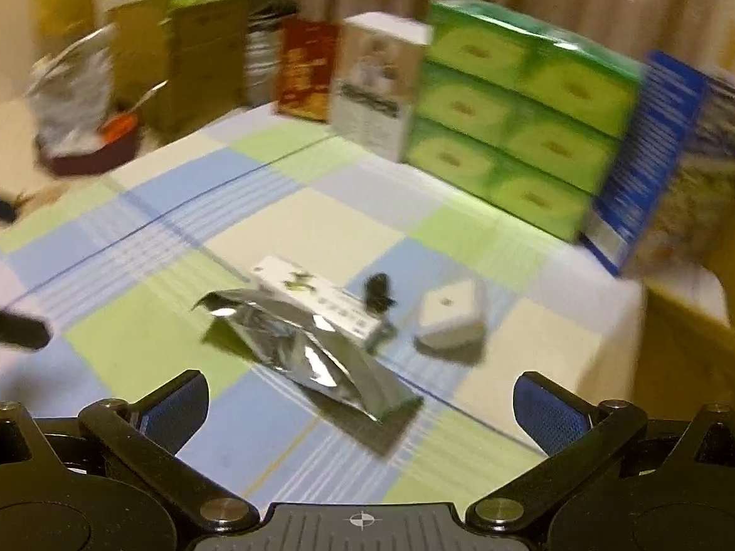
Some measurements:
Actual length of the silver foil pouch, please. Use a full sentence.
At its longest, the silver foil pouch measures roughly 17 centimeters.
How far is it from the cardboard box at <692, 146> over to the silver foil pouch at <291, 339>? Use a full sentence.
A straight line from the cardboard box at <692, 146> to the silver foil pouch at <291, 339> would be 46 centimeters long.
Which one is farther, camera-wise: the silver foil pouch or the cardboard box at <692, 146>? Use a full sentence.
Depth comparison of the silver foil pouch and the cardboard box at <692, 146>: the farther is the cardboard box.
